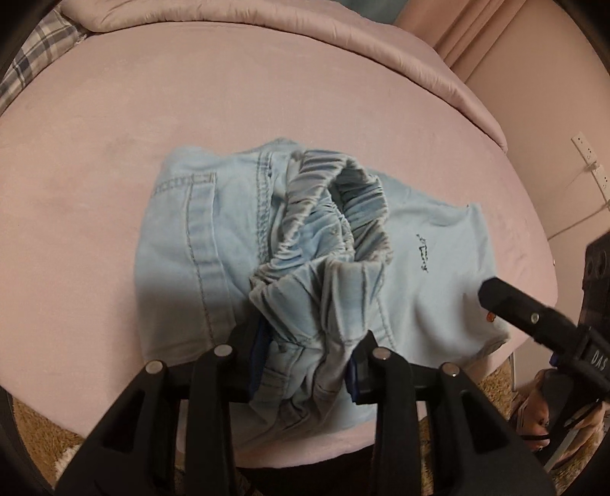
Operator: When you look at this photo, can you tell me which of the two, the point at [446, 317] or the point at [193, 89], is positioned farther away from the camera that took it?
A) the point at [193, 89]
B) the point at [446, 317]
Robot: A
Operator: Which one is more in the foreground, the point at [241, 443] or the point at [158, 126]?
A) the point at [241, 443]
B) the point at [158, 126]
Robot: A
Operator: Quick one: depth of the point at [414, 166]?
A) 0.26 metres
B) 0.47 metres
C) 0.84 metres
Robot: A
